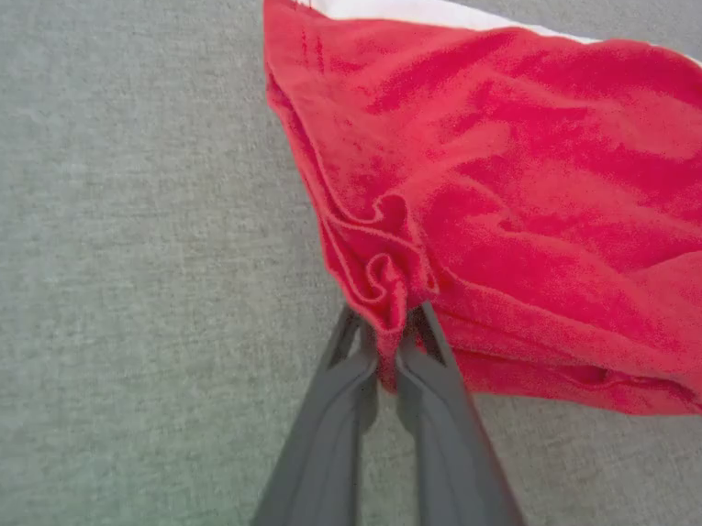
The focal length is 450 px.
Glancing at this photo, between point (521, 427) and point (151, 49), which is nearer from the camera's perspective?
point (521, 427)

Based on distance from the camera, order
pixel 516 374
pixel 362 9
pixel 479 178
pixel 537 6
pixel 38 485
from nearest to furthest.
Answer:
pixel 38 485, pixel 516 374, pixel 479 178, pixel 362 9, pixel 537 6

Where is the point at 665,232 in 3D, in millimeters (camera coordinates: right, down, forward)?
(110, -10, 147)

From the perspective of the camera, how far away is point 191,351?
120mm

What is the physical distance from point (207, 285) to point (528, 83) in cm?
13.7

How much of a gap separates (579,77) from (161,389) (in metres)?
0.183

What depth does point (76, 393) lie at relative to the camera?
4.43 inches

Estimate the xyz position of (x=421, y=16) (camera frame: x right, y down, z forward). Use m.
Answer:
(0.028, -0.100, 0.176)

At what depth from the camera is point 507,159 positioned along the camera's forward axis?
6.02 inches

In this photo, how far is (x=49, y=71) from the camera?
15.1 centimetres

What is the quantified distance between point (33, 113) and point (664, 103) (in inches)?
9.19

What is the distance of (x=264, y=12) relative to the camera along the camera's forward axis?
161 millimetres

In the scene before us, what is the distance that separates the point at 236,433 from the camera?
11.4cm

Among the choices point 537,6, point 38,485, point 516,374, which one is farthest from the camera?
point 537,6

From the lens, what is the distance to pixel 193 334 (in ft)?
0.398

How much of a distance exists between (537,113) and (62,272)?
0.159 meters

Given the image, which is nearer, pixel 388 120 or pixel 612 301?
pixel 612 301

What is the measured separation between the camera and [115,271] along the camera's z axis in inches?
4.92

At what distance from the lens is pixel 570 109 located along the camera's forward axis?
161mm

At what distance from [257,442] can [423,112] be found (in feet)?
0.380

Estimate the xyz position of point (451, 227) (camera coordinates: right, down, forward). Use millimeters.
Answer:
(29, -10, 129)

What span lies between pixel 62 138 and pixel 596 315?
16.3 centimetres

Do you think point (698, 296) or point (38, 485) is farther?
point (698, 296)
